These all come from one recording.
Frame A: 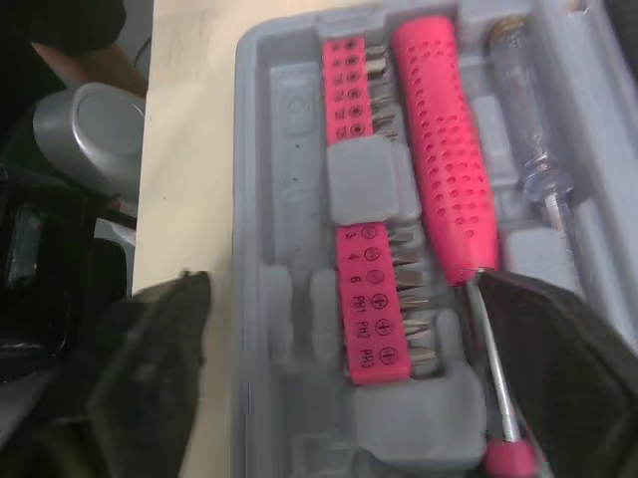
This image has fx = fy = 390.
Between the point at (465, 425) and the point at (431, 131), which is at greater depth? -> Farther: the point at (431, 131)
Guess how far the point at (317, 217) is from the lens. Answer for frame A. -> That's 13.9 cm.
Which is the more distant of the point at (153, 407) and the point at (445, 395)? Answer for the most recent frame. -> The point at (445, 395) lies farther out.
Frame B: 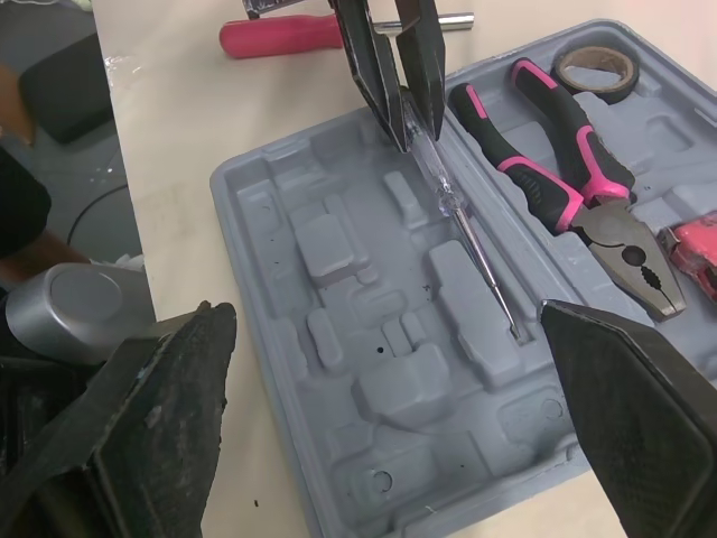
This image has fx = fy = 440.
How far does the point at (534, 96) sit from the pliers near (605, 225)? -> About 8.7 cm, straight-line.
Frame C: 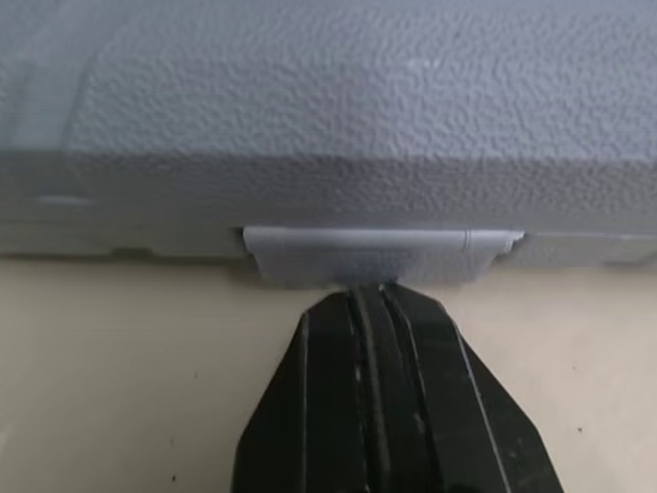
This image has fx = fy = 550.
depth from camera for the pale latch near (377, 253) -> I'd estimate 7.7 cm.
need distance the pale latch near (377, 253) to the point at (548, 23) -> About 3.5 cm apart.
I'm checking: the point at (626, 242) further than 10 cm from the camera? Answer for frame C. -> No
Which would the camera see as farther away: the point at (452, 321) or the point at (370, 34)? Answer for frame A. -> The point at (370, 34), I'd say.
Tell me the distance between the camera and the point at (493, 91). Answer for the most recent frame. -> About 5.9 cm from the camera.
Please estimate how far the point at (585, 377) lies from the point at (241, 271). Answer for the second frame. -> About 15.8 cm.
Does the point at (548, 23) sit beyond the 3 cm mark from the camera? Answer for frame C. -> Yes
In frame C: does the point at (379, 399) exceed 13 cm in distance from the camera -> No
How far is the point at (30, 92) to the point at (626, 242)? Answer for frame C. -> roughly 8.1 cm
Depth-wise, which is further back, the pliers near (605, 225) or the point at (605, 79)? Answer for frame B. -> The point at (605, 79), I'd say.
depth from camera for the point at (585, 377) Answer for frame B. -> About 8.2 cm from the camera.
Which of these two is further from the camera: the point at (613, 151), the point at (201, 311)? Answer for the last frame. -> I think the point at (201, 311).
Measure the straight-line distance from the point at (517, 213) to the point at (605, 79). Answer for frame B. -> My estimate is 12.2 cm.
